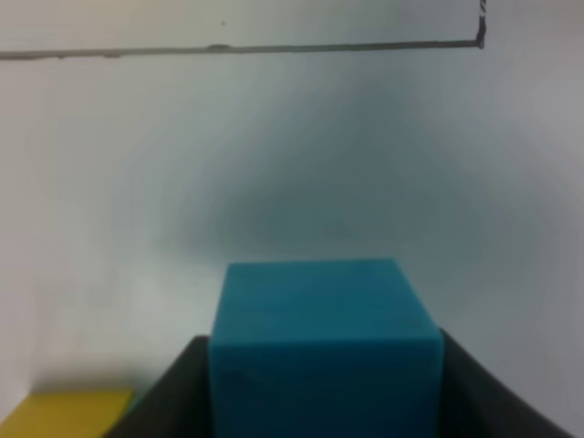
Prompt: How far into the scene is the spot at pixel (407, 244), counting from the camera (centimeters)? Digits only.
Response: 20.2

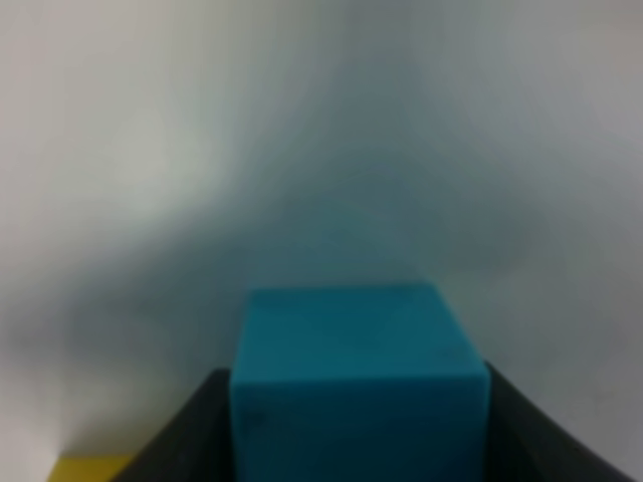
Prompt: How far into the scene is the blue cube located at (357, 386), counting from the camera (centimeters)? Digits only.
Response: 10.2

